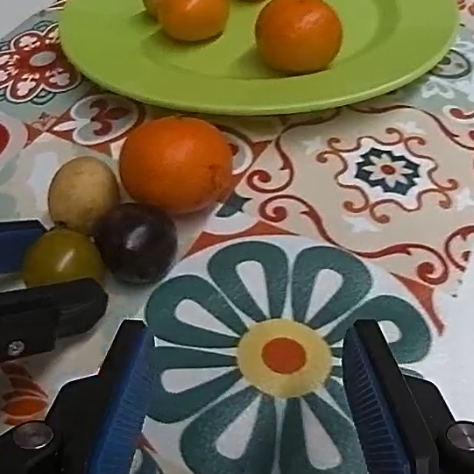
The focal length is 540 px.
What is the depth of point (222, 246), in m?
0.19
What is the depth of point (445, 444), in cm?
7.6
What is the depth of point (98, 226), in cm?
17.6
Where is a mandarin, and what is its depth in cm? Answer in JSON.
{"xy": [175, 164], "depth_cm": 18.1}
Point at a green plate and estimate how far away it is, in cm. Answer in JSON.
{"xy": [394, 5], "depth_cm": 28.8}
